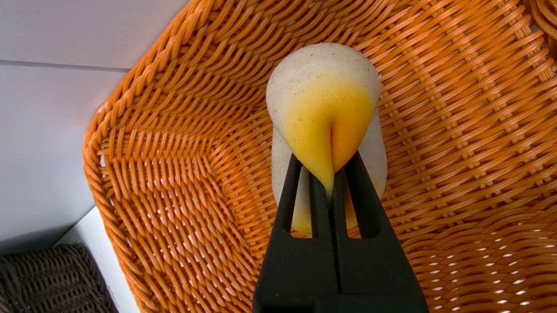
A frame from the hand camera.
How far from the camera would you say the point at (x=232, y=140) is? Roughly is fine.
10 inches
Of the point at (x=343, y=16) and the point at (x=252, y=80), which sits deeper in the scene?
the point at (x=252, y=80)
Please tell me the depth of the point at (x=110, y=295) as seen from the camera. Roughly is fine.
16 inches
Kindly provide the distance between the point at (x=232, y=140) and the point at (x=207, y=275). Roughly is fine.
4 inches
